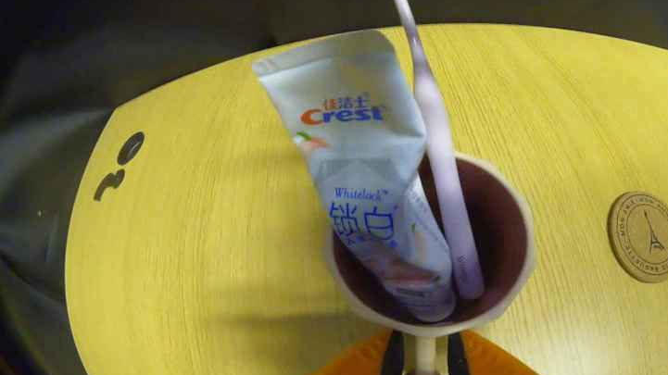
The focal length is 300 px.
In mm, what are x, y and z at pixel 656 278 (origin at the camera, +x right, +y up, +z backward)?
(245, -82, -117)

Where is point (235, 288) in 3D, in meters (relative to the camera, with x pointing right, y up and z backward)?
(-0.081, -0.084, -0.211)

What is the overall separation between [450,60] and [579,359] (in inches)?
13.55

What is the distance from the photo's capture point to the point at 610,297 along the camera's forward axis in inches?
5.11

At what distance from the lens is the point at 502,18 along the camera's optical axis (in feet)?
0.911

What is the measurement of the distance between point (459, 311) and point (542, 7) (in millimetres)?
401

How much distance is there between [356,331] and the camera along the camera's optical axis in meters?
0.175

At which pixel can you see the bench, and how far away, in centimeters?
(207,232), 24.2 centimeters

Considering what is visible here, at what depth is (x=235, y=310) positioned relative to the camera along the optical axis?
7.95 inches

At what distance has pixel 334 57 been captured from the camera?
0.068 m

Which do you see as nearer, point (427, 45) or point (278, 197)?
point (278, 197)

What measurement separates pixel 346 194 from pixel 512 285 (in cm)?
7.0

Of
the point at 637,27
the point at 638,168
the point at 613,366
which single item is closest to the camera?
the point at 613,366

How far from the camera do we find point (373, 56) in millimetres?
64

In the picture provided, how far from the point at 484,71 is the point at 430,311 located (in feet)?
0.915

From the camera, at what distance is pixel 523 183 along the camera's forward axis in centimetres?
19.4

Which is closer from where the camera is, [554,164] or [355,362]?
[355,362]

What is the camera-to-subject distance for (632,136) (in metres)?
0.182
